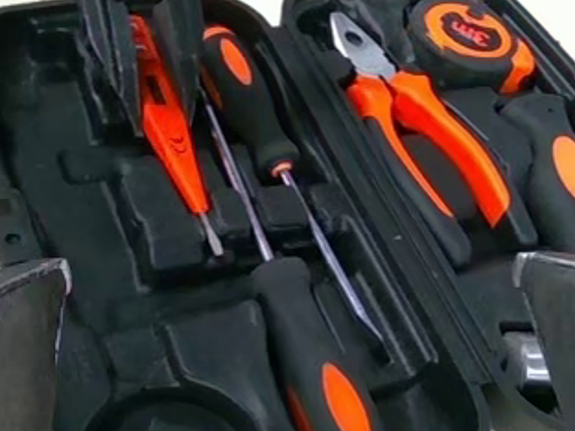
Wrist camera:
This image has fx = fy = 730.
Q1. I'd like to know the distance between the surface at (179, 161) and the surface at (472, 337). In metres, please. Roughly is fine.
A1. 0.13 m

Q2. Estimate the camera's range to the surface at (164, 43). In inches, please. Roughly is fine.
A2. 12 in

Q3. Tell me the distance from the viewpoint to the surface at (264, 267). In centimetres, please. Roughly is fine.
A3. 26 cm

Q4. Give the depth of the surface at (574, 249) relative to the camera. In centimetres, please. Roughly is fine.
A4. 29 cm

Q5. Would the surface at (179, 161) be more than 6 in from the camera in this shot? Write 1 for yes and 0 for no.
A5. 1

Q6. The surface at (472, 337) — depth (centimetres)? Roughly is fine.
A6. 25 cm

